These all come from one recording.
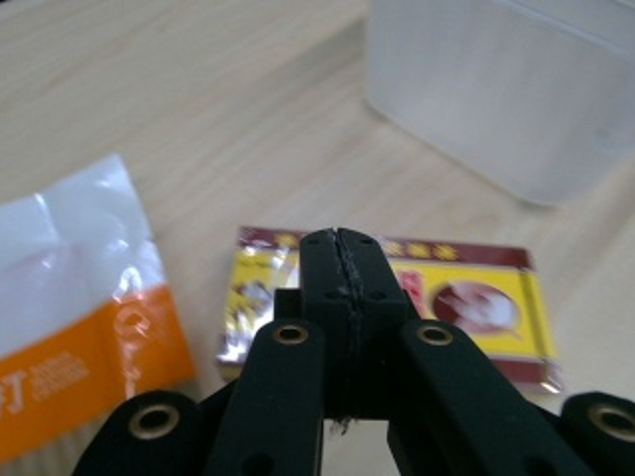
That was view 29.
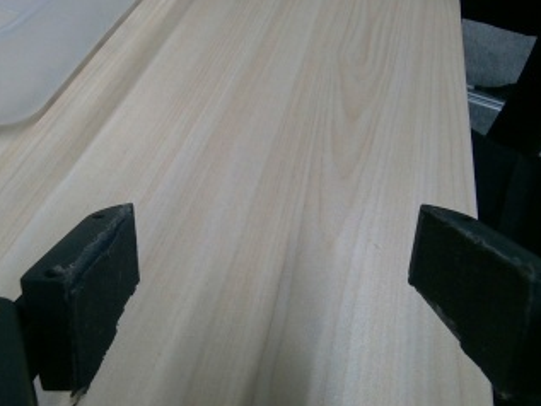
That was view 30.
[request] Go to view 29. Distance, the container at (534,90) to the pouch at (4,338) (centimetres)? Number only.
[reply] 22.6
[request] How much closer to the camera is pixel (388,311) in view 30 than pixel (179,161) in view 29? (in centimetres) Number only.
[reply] 7.9
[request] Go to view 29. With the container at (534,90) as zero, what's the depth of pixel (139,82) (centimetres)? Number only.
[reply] 9.2
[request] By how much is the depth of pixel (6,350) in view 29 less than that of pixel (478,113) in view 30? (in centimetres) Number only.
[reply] 114.0
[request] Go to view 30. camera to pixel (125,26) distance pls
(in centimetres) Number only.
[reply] 21.9
